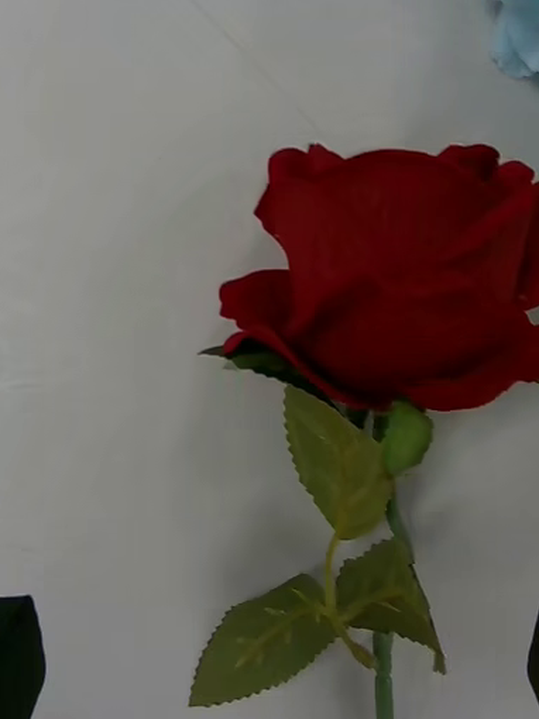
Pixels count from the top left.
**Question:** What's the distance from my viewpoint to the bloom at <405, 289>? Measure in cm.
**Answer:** 11.2 cm

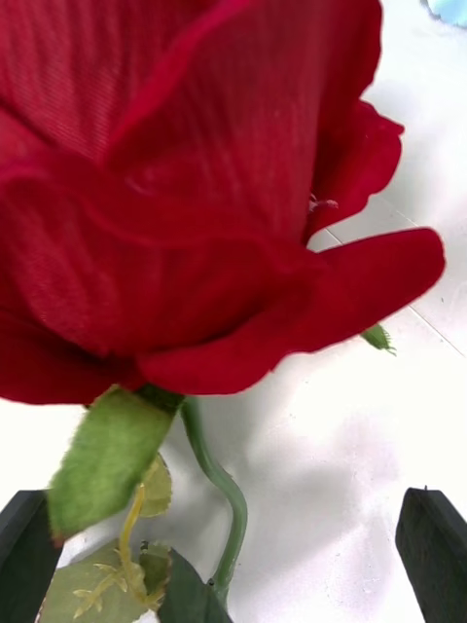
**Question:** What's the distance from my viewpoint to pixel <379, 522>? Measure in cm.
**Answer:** 12.0 cm

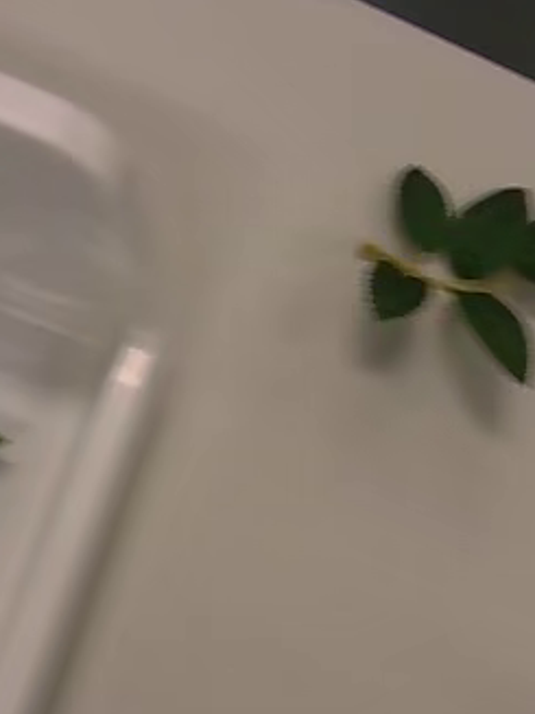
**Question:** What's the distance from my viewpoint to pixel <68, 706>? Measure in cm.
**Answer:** 30.3 cm

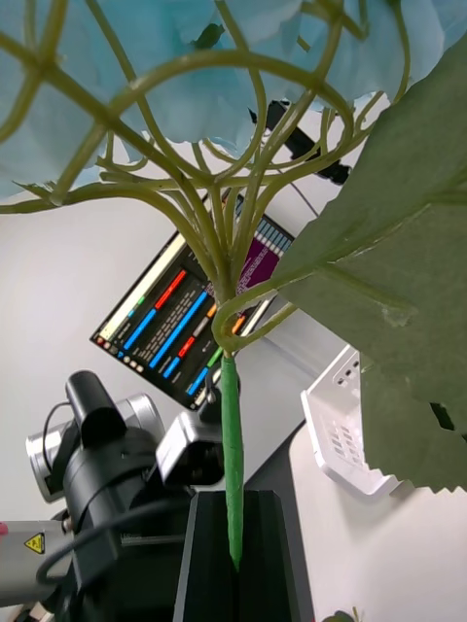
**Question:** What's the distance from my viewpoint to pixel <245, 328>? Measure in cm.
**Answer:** 209.8 cm

